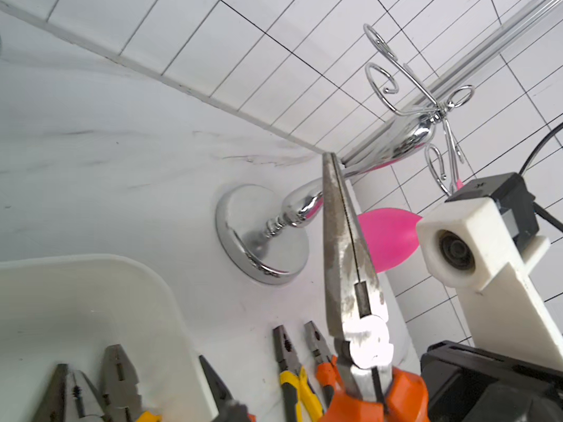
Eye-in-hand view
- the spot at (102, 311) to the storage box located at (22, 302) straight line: 56mm.
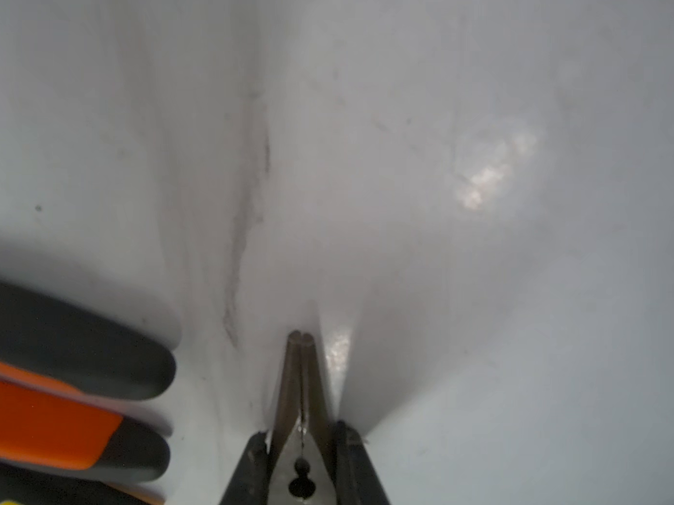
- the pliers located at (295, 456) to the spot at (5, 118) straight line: 89mm.
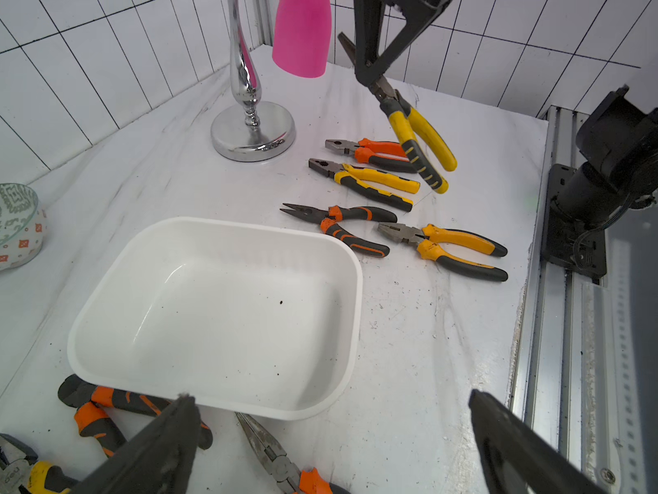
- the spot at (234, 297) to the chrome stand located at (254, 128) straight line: 286mm.
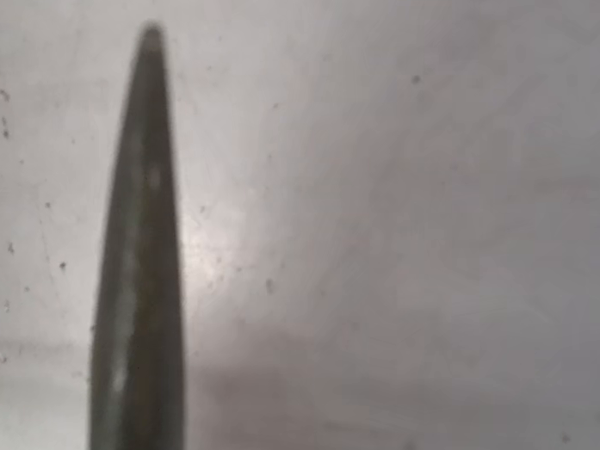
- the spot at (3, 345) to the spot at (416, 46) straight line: 93mm.
